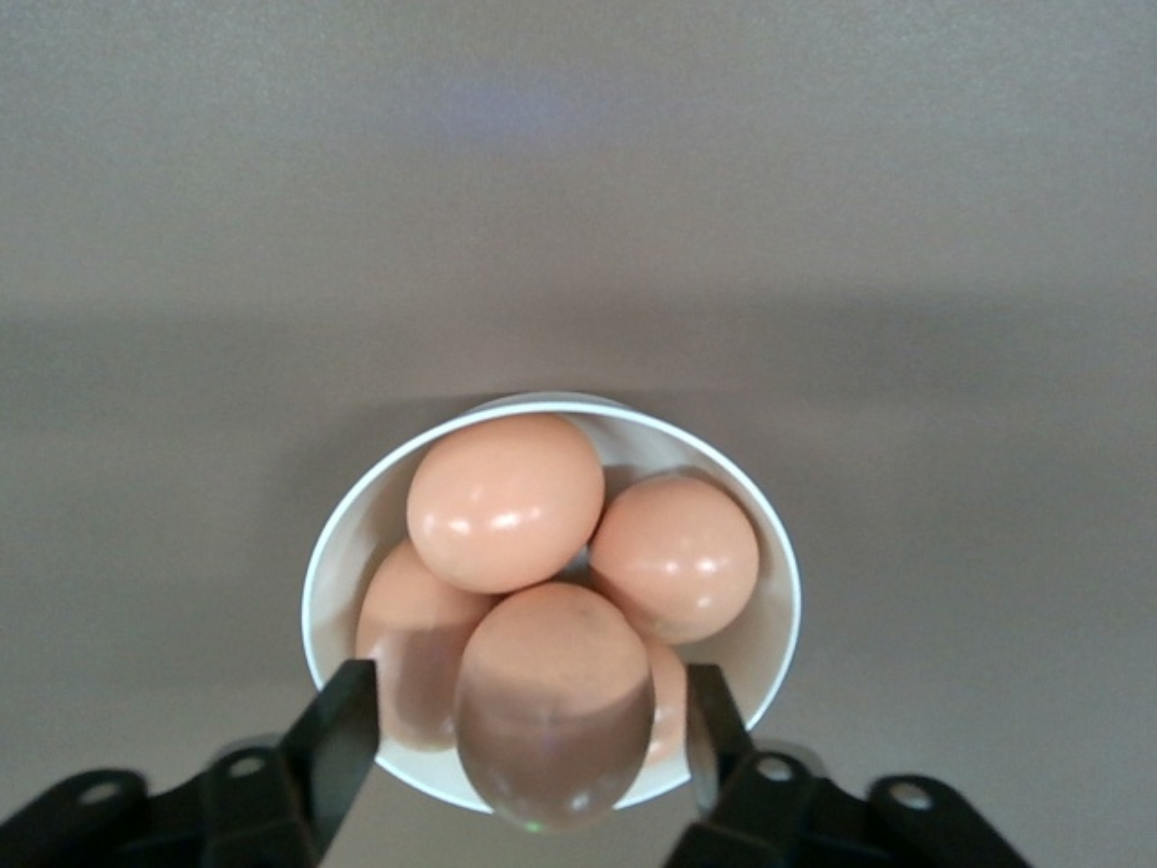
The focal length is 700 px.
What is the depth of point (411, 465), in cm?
16.7
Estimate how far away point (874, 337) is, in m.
0.193
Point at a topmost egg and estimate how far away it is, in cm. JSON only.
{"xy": [552, 698], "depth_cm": 13.6}
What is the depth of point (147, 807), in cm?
10.7
